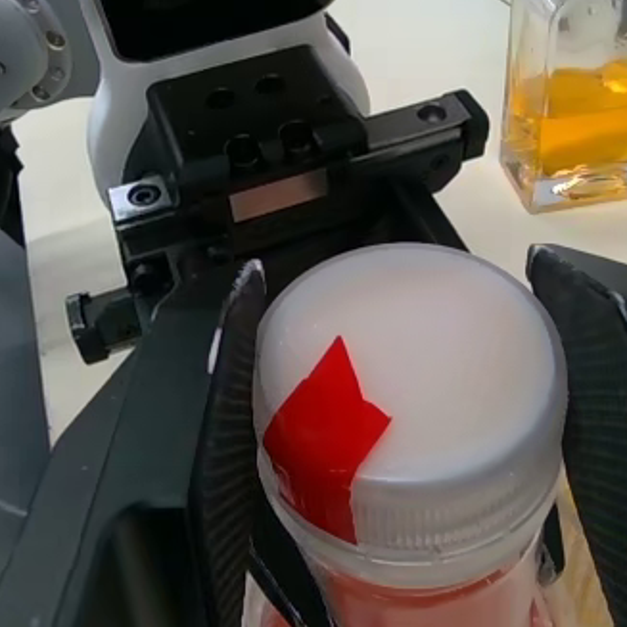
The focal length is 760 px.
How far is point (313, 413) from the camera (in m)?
0.079
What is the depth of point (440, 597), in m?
0.088
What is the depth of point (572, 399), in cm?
8.5
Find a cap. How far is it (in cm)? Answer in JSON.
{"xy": [409, 386], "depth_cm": 8.1}
